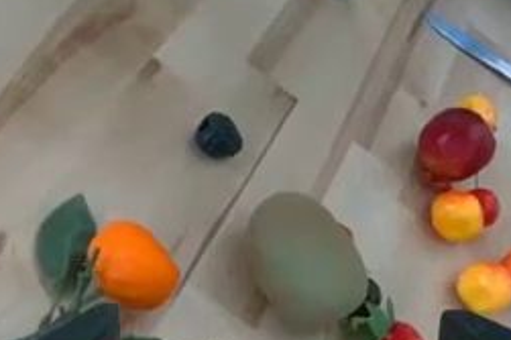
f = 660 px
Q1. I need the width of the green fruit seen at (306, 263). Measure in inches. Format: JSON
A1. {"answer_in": 2.1}

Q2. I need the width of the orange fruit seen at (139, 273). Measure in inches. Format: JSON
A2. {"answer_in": 1.6}

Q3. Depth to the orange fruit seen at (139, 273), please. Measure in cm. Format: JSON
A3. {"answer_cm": 28.4}

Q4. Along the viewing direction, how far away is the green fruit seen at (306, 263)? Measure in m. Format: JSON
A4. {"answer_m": 0.320}

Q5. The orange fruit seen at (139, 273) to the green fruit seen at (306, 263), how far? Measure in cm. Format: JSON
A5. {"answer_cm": 8.5}

